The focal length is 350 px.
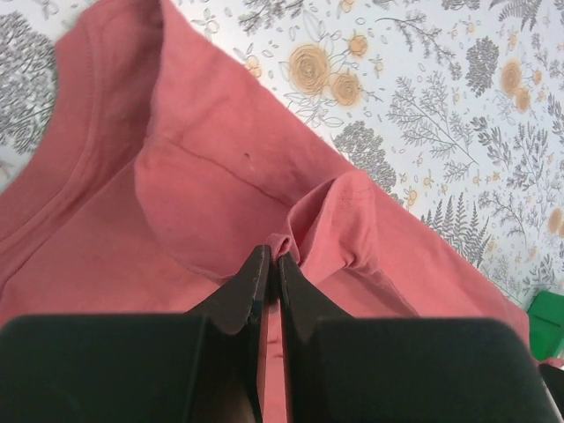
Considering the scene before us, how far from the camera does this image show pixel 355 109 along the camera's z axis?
0.313 metres

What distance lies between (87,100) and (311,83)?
16.9 cm

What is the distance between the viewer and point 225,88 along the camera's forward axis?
23.0 cm

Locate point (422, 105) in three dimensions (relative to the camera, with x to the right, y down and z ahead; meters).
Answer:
(0.151, -0.112, 0.351)

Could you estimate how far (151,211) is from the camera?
213 millimetres

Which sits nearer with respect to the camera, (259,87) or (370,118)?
(259,87)

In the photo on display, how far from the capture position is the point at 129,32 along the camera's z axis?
8.59 inches

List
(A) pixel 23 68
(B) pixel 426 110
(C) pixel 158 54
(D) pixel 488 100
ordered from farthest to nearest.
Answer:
(D) pixel 488 100, (B) pixel 426 110, (C) pixel 158 54, (A) pixel 23 68

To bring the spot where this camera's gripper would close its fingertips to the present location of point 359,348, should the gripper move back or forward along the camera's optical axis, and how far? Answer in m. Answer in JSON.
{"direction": "back", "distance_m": 0.115}

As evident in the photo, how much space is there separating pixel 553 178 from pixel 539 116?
11.0 cm

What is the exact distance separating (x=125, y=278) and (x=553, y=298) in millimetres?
622

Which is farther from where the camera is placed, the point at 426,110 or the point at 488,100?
the point at 488,100

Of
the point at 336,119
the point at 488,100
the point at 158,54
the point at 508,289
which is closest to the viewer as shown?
the point at 158,54

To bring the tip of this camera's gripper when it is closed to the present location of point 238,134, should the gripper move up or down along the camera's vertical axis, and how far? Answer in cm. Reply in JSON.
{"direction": "up", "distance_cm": 7.2}

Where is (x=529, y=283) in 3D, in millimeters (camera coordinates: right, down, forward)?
(398, 108, 535)

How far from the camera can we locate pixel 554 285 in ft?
1.902

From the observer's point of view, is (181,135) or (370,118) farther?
(370,118)

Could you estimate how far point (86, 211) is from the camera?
217 millimetres

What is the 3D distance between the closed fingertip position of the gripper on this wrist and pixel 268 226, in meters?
0.109

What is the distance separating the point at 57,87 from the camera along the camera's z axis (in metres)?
0.208

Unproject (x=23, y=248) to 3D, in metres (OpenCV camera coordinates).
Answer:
(-0.153, 0.020, 0.208)

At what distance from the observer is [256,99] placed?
0.783 ft

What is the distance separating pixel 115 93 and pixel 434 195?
0.331 m

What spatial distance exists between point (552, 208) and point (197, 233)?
0.560 metres

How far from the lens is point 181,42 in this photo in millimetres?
219

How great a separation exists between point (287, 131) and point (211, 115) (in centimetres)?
5.6

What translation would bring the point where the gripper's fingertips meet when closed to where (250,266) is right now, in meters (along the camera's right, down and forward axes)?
(-0.007, 0.000, -0.030)
